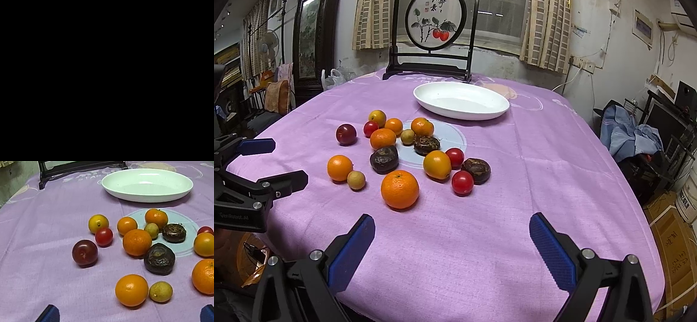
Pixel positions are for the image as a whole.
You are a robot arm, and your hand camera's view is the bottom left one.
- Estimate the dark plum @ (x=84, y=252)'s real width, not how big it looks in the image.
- That'd be about 1.5 inches.
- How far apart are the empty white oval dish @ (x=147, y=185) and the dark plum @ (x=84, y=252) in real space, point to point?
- My estimate is 13.1 inches.
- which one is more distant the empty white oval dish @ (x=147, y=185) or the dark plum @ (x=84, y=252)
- The empty white oval dish is the more distant one.
